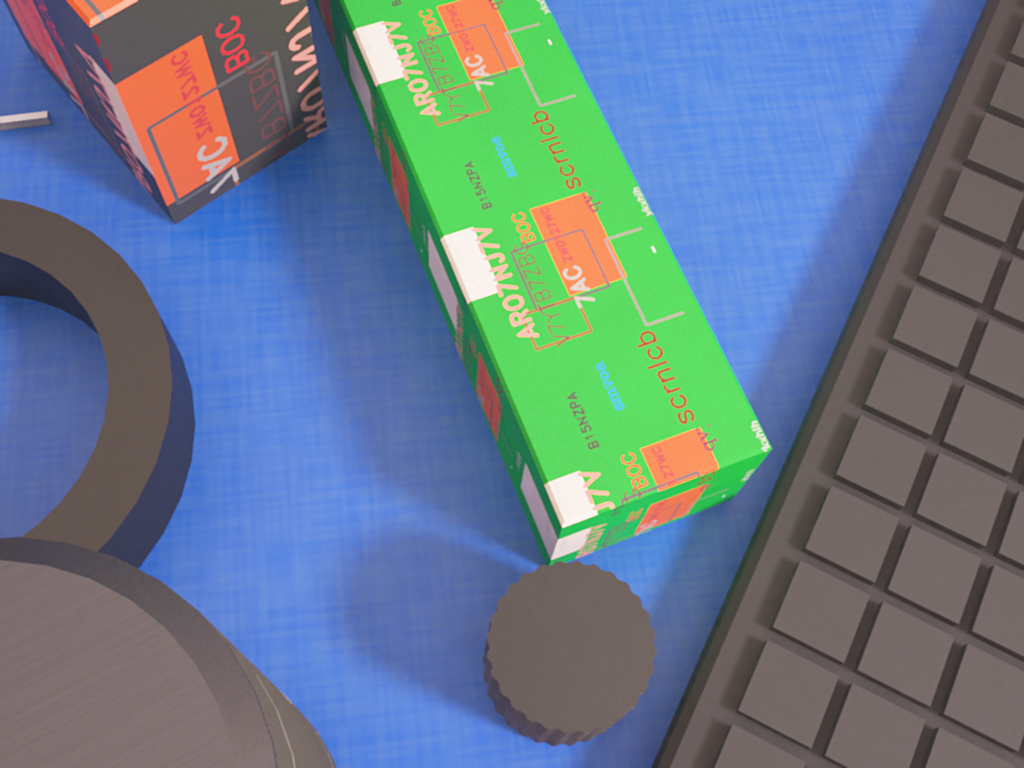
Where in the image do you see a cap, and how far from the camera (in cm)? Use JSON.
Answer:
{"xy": [567, 653], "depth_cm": 21.8}

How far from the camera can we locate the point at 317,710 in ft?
0.783

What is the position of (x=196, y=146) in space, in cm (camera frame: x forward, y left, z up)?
(26.4, 7.4, 5.6)

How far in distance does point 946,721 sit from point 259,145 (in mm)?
207

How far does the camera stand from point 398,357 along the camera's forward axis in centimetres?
27.2

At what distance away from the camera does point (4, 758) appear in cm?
12.9

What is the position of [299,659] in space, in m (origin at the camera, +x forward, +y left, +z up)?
(0.243, 0.046, -0.060)

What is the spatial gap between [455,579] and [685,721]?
5.9 cm

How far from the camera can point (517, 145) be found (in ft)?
0.832

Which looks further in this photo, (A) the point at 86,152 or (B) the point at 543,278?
(A) the point at 86,152

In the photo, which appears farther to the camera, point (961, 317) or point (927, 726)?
point (961, 317)

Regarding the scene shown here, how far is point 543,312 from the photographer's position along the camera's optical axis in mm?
237

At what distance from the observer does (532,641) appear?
0.218 meters

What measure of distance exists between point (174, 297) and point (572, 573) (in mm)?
123

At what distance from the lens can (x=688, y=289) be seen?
241mm

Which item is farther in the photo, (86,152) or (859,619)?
(86,152)

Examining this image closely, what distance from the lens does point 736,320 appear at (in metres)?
0.280

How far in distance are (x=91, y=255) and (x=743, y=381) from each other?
15.6cm
